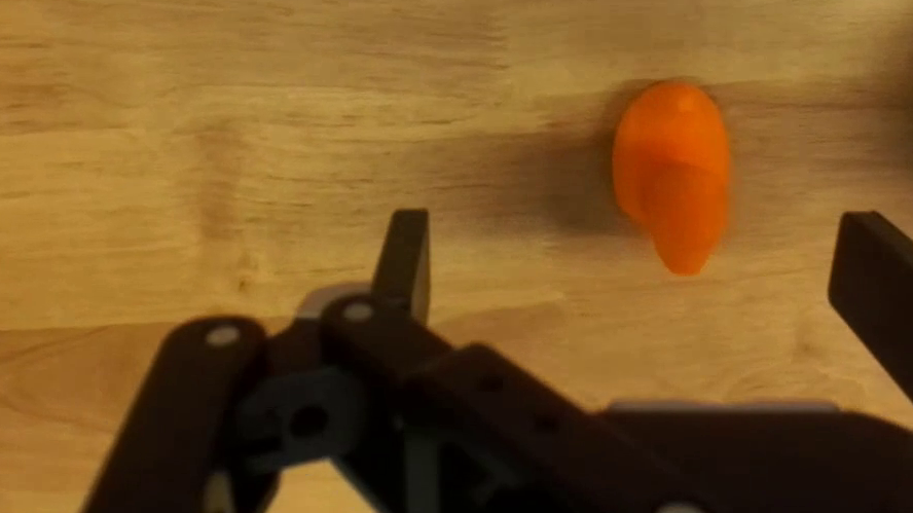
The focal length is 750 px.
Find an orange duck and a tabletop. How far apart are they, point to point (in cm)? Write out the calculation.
Orange duck: pixel (673, 169), depth ≈ 21.8 cm
Tabletop: pixel (137, 20), depth ≈ 24.8 cm
Offset across the image ≈ 17.6 cm
Depth offset = 24.8 − 21.8 = 3.0 cm
Distance = √(offset across the image² + depth offset²) = √(17.6² + 3.0²) = 17.9 cm
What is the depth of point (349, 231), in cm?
26.8
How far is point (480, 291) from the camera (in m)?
0.273
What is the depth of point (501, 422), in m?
0.084
